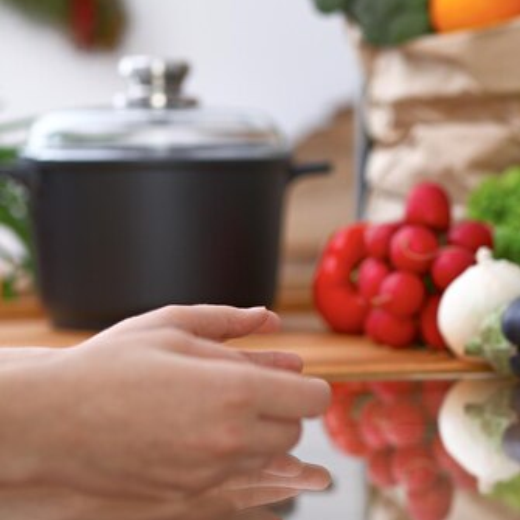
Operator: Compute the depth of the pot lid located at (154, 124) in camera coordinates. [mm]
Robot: 1944 millimetres
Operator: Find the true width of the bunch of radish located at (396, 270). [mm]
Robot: 126 millimetres
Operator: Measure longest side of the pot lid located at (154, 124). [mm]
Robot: 203 millimetres
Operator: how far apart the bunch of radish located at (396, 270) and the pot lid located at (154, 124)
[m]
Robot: 0.241 metres
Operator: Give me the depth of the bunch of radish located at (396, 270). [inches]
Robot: 75.7 inches
